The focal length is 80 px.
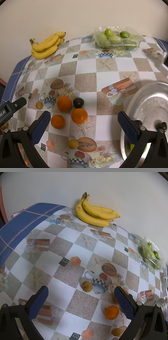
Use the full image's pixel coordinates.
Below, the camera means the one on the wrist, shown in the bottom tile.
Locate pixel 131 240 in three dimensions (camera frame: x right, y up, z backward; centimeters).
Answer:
(23.9, 8.3, -34.7)

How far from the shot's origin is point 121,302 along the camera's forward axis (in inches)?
3.20

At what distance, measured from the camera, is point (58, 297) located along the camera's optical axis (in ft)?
0.53

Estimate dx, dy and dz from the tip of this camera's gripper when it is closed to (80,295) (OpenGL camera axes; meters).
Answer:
(-0.002, -0.049, -0.047)

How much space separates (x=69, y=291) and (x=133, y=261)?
257mm

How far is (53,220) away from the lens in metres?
0.31

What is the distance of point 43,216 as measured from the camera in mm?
319

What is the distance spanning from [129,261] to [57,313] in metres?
0.28

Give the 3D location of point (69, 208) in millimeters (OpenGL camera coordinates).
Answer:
(-81, 274, -392)

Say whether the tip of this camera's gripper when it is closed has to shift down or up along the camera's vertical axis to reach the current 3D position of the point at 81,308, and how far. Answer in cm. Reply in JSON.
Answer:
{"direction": "down", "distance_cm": 7.6}

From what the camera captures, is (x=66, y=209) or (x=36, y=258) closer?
(x=36, y=258)

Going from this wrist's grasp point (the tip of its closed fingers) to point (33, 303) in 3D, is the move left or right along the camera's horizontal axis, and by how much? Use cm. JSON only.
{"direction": "left", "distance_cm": 4.6}

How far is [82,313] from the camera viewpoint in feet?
0.50

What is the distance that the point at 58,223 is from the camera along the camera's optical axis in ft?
0.98

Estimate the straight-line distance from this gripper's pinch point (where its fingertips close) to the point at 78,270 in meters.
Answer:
0.08

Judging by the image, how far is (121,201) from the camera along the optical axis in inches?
11.43

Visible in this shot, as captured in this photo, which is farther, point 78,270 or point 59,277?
point 78,270

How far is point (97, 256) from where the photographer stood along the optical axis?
24.4cm

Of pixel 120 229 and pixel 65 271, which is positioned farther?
pixel 120 229

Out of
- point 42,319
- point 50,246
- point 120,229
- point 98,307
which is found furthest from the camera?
point 120,229

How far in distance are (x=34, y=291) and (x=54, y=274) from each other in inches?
2.81

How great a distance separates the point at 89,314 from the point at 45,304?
10.8 centimetres

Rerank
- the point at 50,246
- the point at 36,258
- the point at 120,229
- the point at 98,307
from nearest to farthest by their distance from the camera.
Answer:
the point at 98,307
the point at 36,258
the point at 50,246
the point at 120,229

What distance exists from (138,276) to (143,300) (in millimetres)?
94

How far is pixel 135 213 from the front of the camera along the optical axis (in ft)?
0.99

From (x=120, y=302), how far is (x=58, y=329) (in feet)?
0.50

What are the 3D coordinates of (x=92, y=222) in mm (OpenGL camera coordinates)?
(38, 145, -319)
